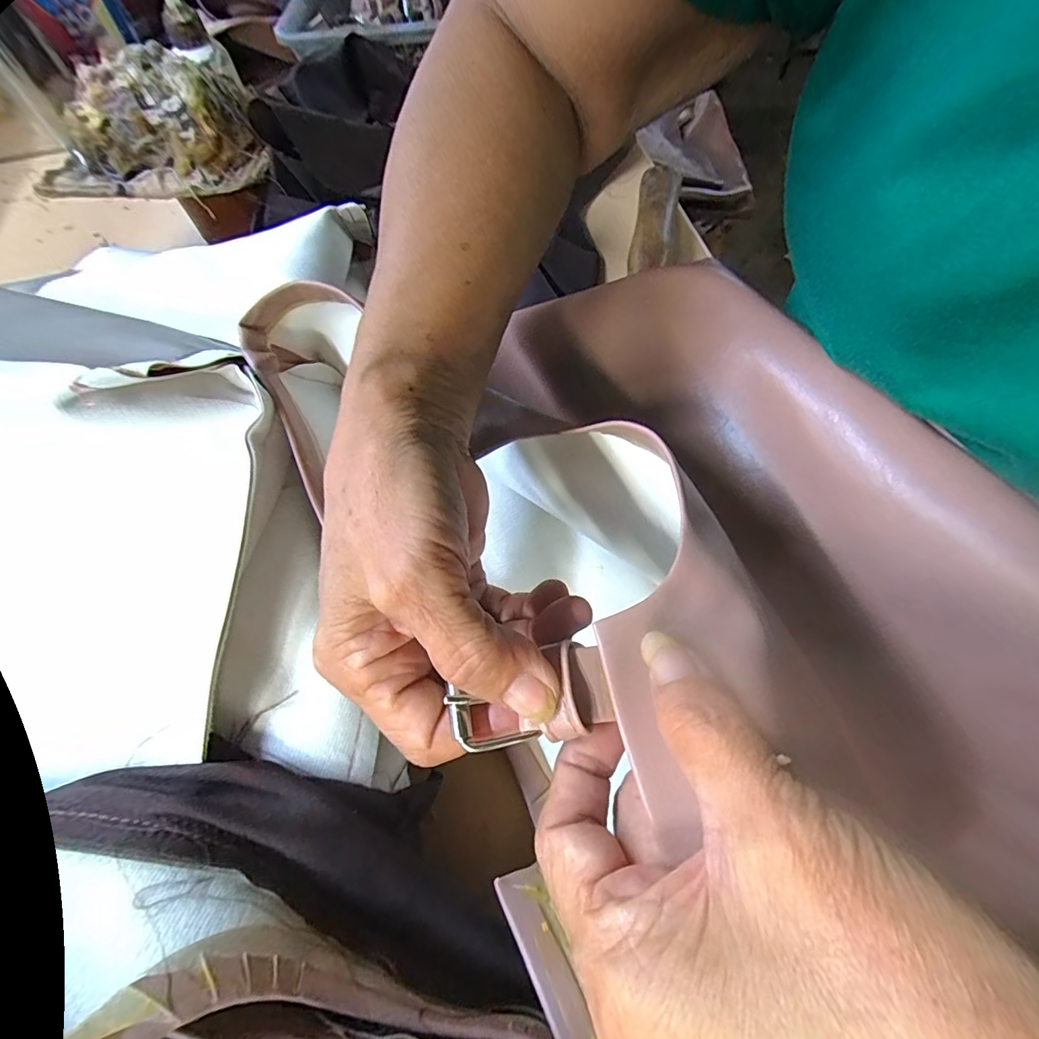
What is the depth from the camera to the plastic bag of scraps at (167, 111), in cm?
35.8
